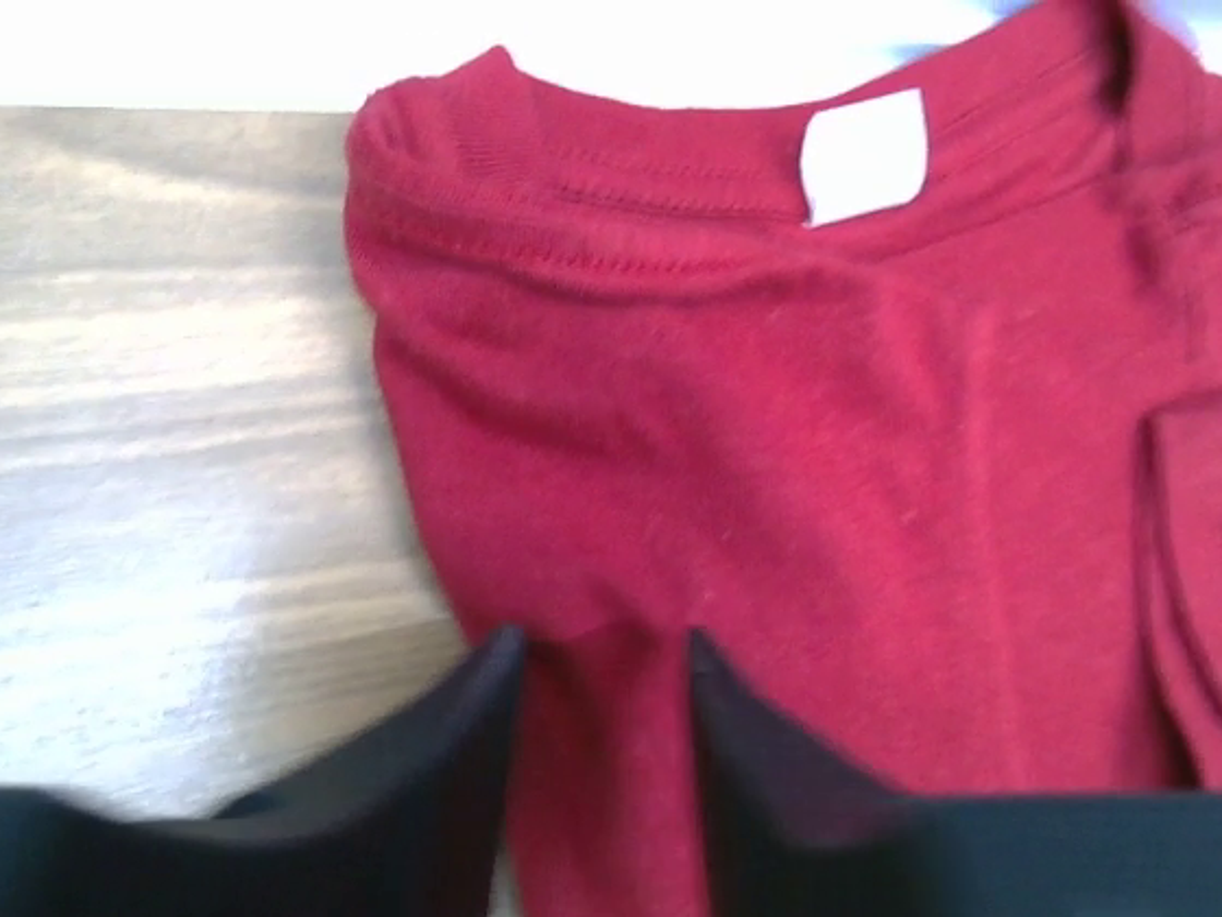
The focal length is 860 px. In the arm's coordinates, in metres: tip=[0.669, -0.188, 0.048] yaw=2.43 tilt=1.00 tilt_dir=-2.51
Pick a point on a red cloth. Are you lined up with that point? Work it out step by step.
Red cloth: at (969, 457)
Where the gripper would land, going straight down: (589, 641)
Offset right in the picture ≈ 0.084 m
Offset up in the picture ≈ 0.038 m
Picture right, in the arm's axes = (cos(yaw), sin(yaw)) = (cos(2.43), sin(2.43)) = (-0.757, 0.653)
Picture up, in the arm's axes = (-sin(yaw), cos(yaw)) = (-0.653, -0.757)
Move = offset right × picture right + offset up × picture up = 0.084 × (-0.757, 0.653) + 0.038 × (-0.653, -0.757) = (-0.088, 0.026) m
New position = tip + move = (0.669, -0.188) + (-0.088, 0.026) = (0.581, -0.162) m
Distance to move = √((-0.088)² + 0.026²) = 0.092 m
Lined up (within 0.02 m)? 0.092 ≥ 0.02, so no
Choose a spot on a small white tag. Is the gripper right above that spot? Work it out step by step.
Small white tag: at (863, 162)
Where the gripper would land, going straight down: (589, 641)
Offset right in the picture ≈ 0.058 m
Offset up in the picture ≈ 0.099 m
Picture right, in the arm's axes = (cos(yaw), sin(yaw)) = (cos(2.43), sin(2.43)) = (-0.757, 0.653)
Picture up, in the arm's axes = (-sin(yaw), cos(yaw)) = (-0.653, -0.757)
Move = offset right × picture right + offset up × picture up = 0.058 × (-0.757, 0.653) + 0.099 × (-0.653, -0.757) = (-0.109, -0.037) m
New position = tip + move = (0.669, -0.188) + (-0.109, -0.037) = (0.560, -0.225) m
Distance to move = √((-0.109)² + (-0.037)²) = 0.115 m
Lined up (within 0.02 m)? 0.115 ≥ 0.02, so no
